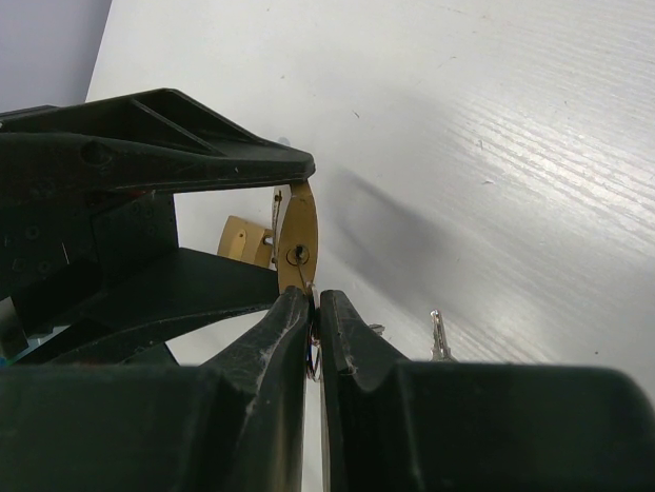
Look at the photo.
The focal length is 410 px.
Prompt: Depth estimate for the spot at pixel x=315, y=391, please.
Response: 12.0 inches

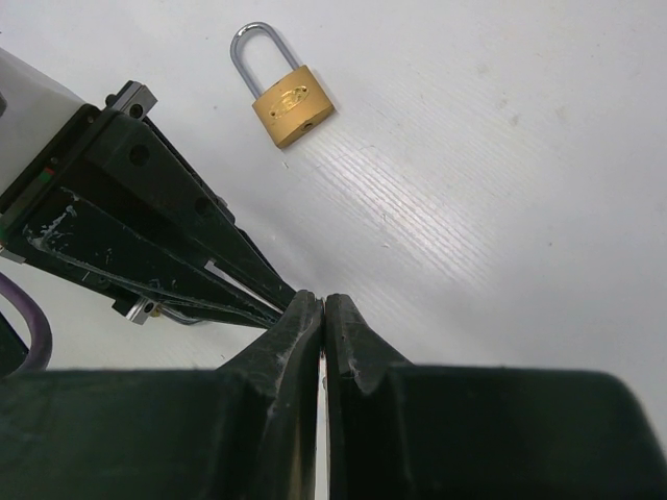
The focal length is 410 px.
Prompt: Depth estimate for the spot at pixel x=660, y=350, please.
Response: 10.3 inches

